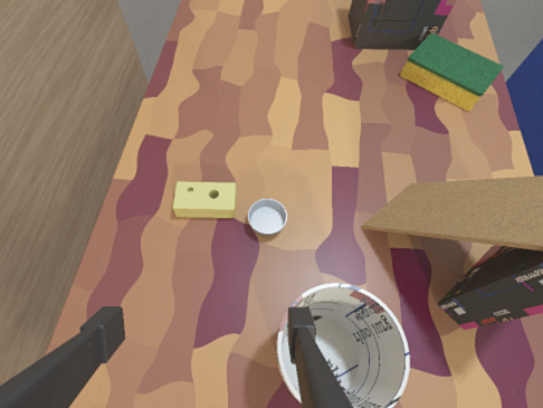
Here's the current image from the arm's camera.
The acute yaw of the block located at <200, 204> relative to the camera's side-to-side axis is 0°.
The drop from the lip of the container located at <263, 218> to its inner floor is 0.013 m.
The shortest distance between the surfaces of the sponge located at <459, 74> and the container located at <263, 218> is 0.286 m.
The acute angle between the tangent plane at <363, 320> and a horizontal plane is 85°.
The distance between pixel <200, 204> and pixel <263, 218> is 0.070 m.
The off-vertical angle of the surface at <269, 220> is 90°.
